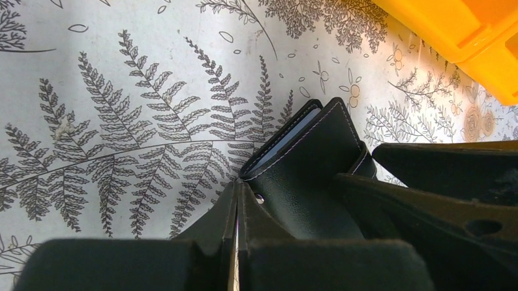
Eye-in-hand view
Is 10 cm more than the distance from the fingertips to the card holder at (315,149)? Yes
